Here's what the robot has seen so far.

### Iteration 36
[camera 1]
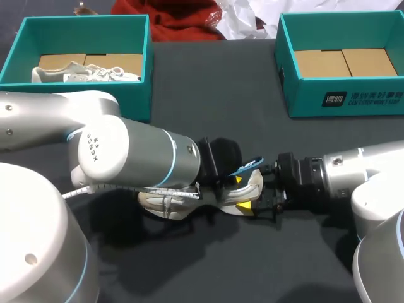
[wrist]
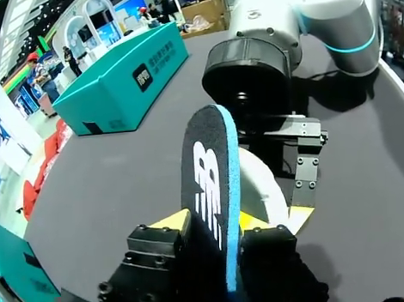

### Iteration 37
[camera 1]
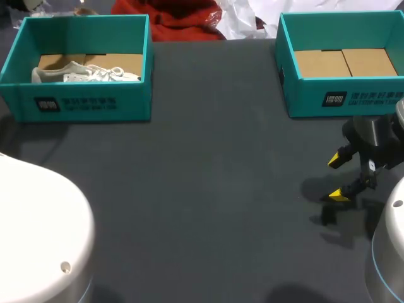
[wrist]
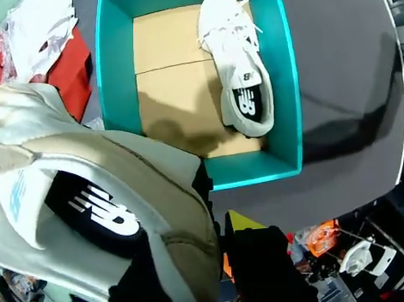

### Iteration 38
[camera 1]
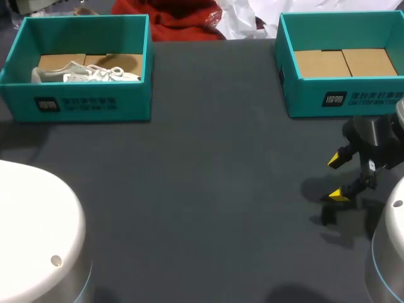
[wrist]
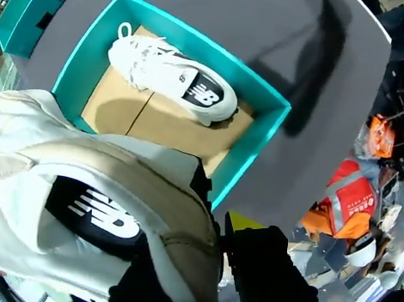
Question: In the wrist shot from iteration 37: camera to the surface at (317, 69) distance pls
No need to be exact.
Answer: 34 centimeters

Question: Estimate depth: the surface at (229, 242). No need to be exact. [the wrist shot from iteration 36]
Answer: 8 centimeters

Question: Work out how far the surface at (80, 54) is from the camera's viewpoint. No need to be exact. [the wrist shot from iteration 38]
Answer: 25 centimeters

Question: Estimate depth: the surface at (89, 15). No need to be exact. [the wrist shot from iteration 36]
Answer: 365 centimeters

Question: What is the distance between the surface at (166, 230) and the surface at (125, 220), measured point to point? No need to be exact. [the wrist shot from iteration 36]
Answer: 19 centimeters

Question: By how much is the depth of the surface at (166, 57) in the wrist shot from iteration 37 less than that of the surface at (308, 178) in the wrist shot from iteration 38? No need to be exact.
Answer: 7 centimeters

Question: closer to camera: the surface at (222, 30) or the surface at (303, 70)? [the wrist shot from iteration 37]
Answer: the surface at (222, 30)

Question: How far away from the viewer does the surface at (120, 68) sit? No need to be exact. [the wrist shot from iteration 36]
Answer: 32 centimeters

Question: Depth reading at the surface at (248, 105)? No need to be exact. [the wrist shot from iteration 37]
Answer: 32 centimeters

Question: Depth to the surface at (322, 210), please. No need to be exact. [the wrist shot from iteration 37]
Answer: 44 centimeters

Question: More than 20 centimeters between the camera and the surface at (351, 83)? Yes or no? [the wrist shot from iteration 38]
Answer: yes

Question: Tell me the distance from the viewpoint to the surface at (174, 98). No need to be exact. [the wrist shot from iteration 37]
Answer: 37 centimeters

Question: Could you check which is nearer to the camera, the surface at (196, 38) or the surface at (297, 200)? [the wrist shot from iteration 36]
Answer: the surface at (297, 200)

